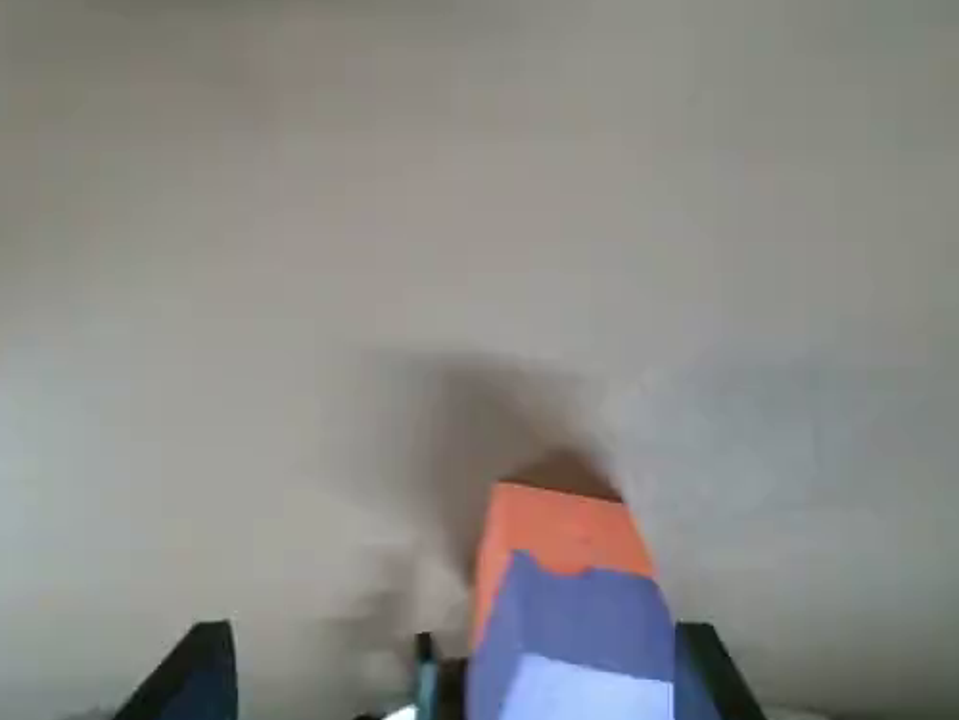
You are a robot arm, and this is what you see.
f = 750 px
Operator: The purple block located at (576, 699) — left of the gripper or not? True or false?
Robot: false
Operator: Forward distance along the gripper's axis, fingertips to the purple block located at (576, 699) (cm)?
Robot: 8.3
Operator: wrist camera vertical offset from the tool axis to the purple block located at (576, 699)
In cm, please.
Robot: 6.5 down
